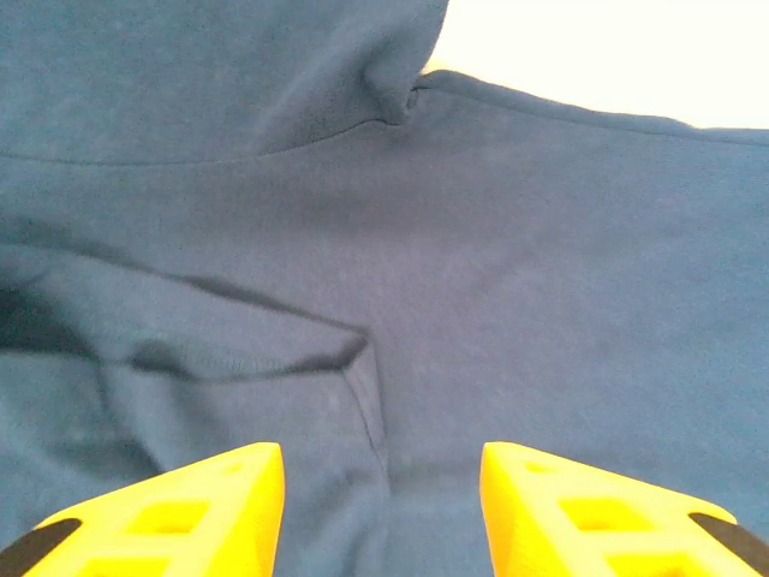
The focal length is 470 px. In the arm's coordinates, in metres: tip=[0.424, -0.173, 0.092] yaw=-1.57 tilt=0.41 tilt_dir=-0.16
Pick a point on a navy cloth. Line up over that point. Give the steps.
Navy cloth: pixel (316, 249)
Going straight down, the gripper lands at: (365, 380)
Error right in the picture ~ -0.016 m
Error up in the picture ~ 0.046 m
Picture right, in the arm's axes = (cos(yaw), sin(yaw)) = (cos(-1.57), sin(-1.57)) = (0.001, -1.000)
Picture up, in the arm's axes = (-sin(yaw), cos(yaw)) = (1.000, 0.001)
Move = error right * picture right + error up * picture up = -0.016 * (0.001, -1.000) + 0.046 * (1.000, 0.001) = (0.046, 0.016) m
New position = tip + move = (0.424, -0.173) + (0.046, 0.016) = (0.470, -0.157) m
Distance to move = sqrt(0.046**2 + 0.016**2) = 0.049 m
Already lined up (within 0.02 m)? 0.049 >= 0.02, so no
